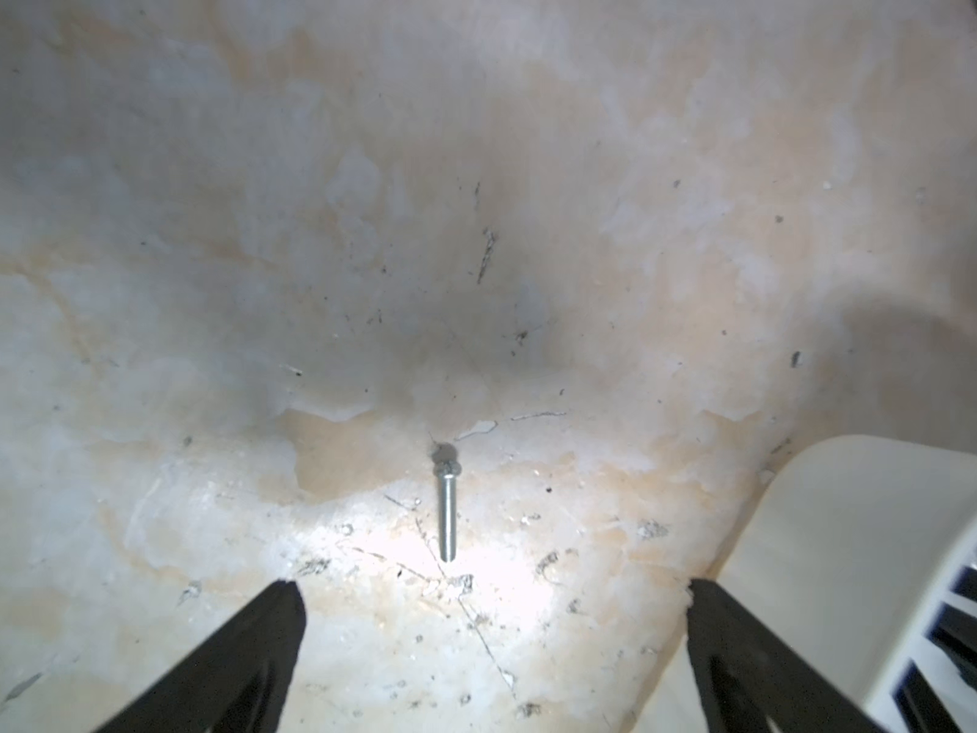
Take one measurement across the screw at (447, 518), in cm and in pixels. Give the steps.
Real size ≈ 3.4 cm
Endpoints: (447, 460), (447, 561)
Size in pixels = 561 - 460 = 101 px
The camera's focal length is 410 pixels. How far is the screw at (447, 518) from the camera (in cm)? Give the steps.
Distance = focal length * real size / size in pixels = 410 * 3.4 / 101 = 13.8 cm
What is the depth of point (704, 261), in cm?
15.0
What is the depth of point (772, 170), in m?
0.15
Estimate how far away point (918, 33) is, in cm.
15.6
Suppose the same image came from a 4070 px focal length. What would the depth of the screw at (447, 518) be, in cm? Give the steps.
Distance = focal length * real size / size in pixels = 4070 * 3.4 / 101 = 137.0 cm
